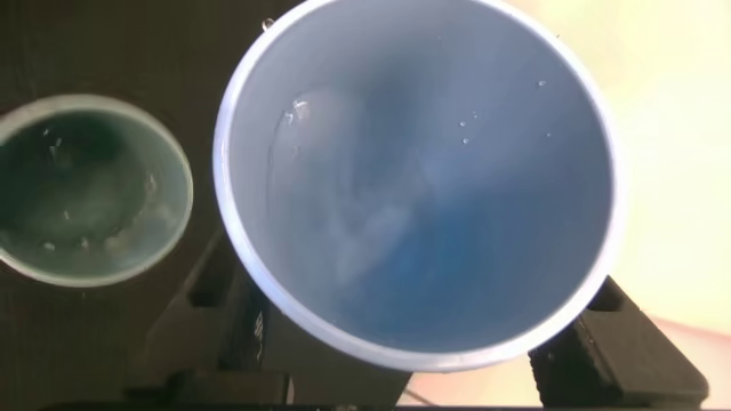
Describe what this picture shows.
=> A blue cup with a pale rim is seen from above near dark gripper fingers, with a greenish cup on a dark surface to the left and a bright area to the right.
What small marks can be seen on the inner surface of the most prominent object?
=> A few small, shiny, droplet-like specks are scattered across it.
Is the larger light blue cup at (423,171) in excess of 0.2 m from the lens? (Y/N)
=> N.
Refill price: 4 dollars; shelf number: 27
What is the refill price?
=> 4 dollars
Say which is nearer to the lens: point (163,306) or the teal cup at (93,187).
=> The teal cup at (93,187).
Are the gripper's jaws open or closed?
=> The jaws are open, with the two fingers spread apart.
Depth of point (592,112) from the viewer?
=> Approximately 0.083 m.
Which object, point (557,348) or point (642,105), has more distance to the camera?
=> Point (642,105).
